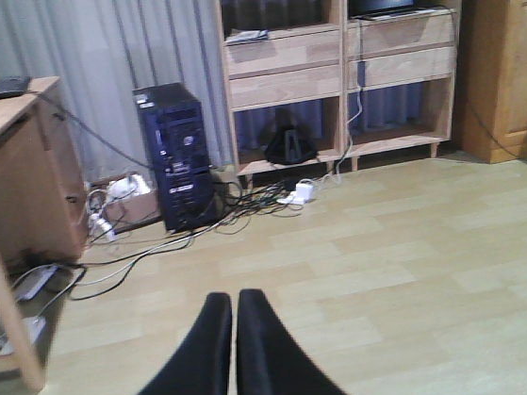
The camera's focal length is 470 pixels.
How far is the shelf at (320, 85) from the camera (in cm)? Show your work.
Real size ~ 119.6 cm
Endpoints: (226, 89), (454, 80)
Size in pixels = sqrt((454 - 226)**2 + (89 - 80)**2) = 228 px
Distance from the camera = focal length * real size / size in pixels = 470 * 119.6 / 228 = 246.5 cm
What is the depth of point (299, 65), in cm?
226.5
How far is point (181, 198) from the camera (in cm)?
213.1
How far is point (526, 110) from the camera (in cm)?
236.3
